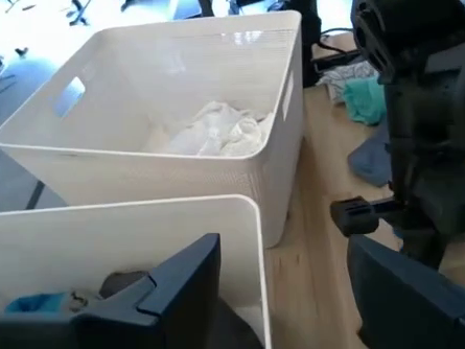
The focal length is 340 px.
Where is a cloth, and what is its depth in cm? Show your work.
Pixel: (363, 89)
Opposite edges: (361, 79), (367, 123)
Size in pixels = sqrt((367 - 361)^2 + (123 - 79)^2) = 44 px
True size ≈ 7.9 cm
Depth = focal length * true size / size in pixels = 340 * 7.9 / 44 = 61.0 cm
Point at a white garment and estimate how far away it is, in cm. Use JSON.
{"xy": [226, 132], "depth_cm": 52.6}
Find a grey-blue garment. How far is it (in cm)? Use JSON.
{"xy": [370, 157], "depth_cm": 55.9}
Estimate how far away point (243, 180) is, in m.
0.36
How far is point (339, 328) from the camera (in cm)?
42.0
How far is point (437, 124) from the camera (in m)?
0.25
